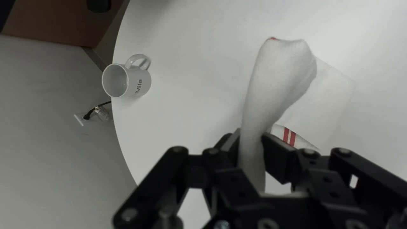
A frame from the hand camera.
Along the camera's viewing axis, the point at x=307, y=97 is 19.8 in out.
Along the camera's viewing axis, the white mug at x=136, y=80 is 23.3 in out.
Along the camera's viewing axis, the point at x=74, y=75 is 53.3 in out.
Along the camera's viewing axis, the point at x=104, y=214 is 33.6 in out.
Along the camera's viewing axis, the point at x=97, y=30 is 65.0 in out.
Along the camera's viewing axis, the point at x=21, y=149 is 32.3 in out.
